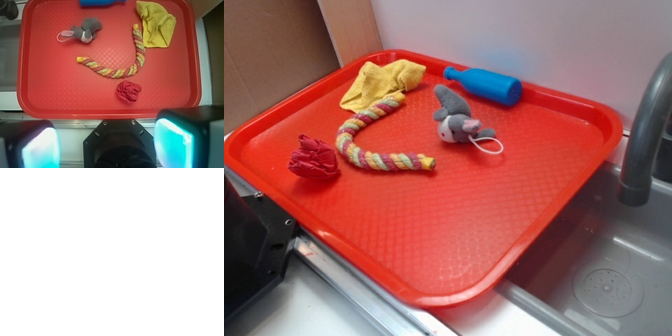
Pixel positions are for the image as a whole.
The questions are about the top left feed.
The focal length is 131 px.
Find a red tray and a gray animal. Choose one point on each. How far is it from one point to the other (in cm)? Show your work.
Red tray: pixel (48, 92), depth ~ 28.7 cm
Gray animal: pixel (83, 30), depth ~ 27.5 cm
Gap across the image ~ 15.6 cm
Depth gap = 28.7 - 27.5 = 1.2 cm
Distance = sqrt(gap across the image**2 + depth gap**2) = sqrt(15.6**2 + 1.2**2) = 15.6 cm
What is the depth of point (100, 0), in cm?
29.0
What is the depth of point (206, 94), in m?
0.307
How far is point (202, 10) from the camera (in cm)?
27.9
